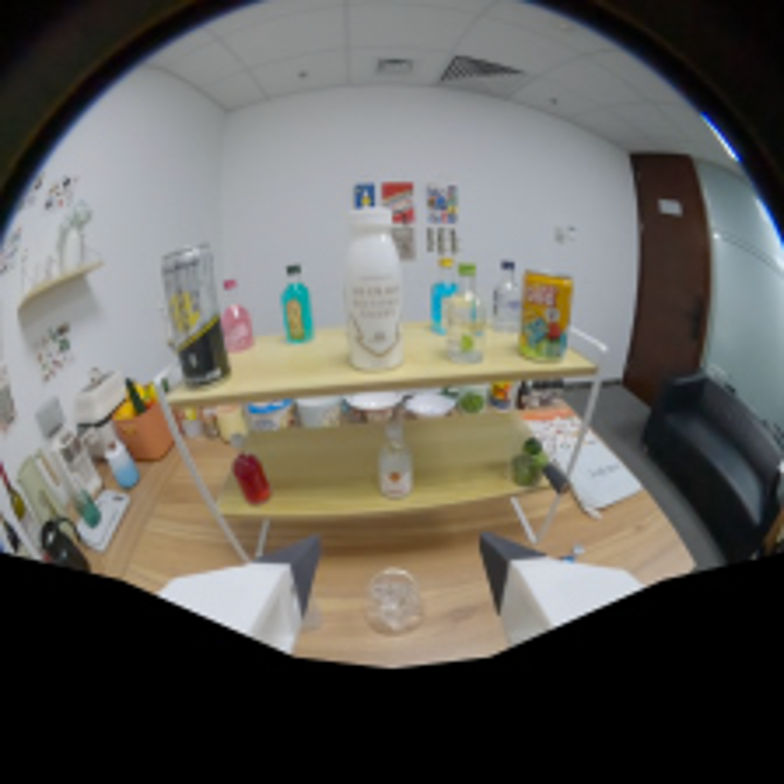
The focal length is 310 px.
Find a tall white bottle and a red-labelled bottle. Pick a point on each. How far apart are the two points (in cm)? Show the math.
Tall white bottle: at (372, 281), depth ≈ 24.7 cm
Red-labelled bottle: at (250, 470), depth ≈ 33.1 cm
Gap in the image plane ≈ 24.2 cm
Depth gap = 33.1 − 24.7 = 8.4 cm
Distance = √(gap in the image plane² + depth gap²) = √(24.2² + 8.4²) = 25.6 cm
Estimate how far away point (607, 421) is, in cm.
204.7
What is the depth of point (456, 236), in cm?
187.4
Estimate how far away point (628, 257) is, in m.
1.969
